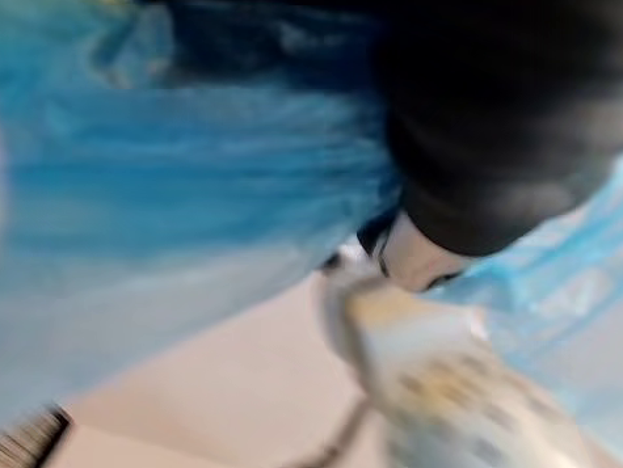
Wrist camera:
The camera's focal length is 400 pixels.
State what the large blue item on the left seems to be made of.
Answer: It seems to be made of thin, translucent plastic.
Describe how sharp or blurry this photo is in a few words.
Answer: Very blurry, with motion blur
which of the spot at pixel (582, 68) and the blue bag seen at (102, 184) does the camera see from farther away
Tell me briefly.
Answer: The blue bag seen at (102, 184) is the more distant one.
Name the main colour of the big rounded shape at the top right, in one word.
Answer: Black
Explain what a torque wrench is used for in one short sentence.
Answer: It tightens a bolt or nut to a specific torque.
